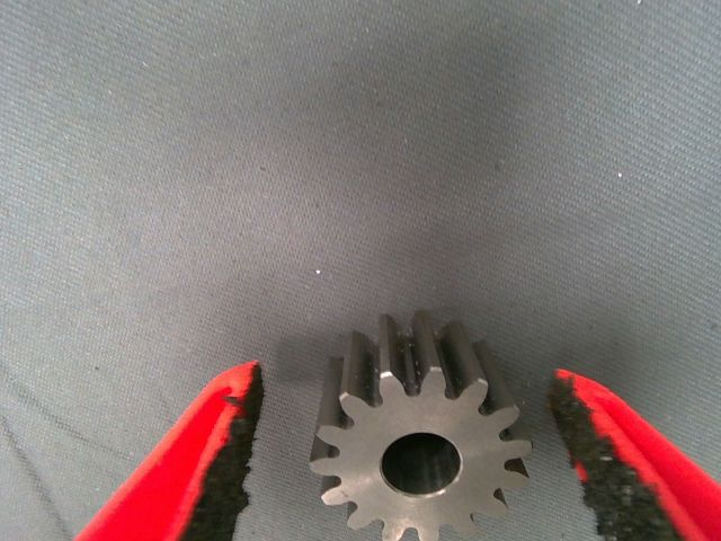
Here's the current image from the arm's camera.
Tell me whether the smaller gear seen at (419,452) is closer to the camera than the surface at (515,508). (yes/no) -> Yes.
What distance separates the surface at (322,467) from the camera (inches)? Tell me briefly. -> The surface at (322,467) sits 3.2 inches from the camera.
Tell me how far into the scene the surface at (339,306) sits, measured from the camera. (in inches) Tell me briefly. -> The depth of the surface at (339,306) is 4.0 inches.
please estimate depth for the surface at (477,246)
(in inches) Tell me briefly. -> Along the camera's viewing axis, the surface at (477,246) is 3.8 inches out.
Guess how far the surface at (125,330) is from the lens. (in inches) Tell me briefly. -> Along the camera's viewing axis, the surface at (125,330) is 4.1 inches out.
